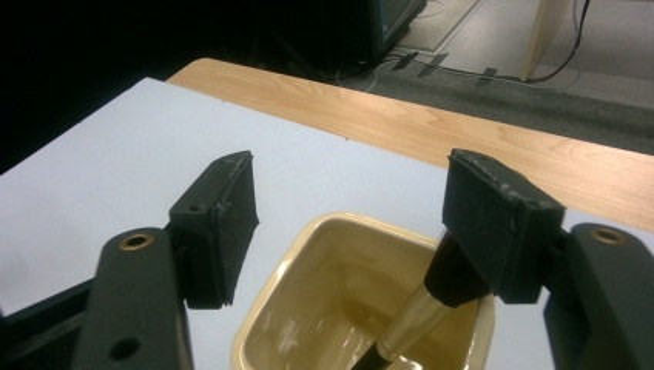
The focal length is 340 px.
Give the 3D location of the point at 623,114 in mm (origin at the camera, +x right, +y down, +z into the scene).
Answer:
(1040, -245, 1164)

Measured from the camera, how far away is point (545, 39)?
55.02 inches

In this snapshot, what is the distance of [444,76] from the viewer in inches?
59.13

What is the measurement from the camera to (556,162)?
307mm

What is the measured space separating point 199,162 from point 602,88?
1517 millimetres

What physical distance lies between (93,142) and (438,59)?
1528 mm

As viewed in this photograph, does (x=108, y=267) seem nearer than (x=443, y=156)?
Yes

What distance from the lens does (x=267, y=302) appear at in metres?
0.134

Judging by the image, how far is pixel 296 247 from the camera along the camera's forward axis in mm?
147

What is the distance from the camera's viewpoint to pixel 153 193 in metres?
0.362

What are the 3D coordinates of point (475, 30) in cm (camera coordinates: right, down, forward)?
(75.8, -78.7, 169.2)

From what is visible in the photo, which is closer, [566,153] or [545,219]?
[545,219]

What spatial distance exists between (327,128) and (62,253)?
0.307 m

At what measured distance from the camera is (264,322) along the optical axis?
13.5cm

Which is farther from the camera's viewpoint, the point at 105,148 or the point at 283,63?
the point at 283,63

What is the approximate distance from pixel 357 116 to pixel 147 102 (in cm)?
31.5

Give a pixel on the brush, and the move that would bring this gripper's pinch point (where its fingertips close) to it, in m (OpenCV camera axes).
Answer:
(420,316), offset (0.028, 0.045, 0.019)

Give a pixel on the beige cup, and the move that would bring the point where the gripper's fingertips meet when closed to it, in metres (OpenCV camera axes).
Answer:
[309, 309], offset (-0.018, 0.059, 0.063)

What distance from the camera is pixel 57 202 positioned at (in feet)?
1.265
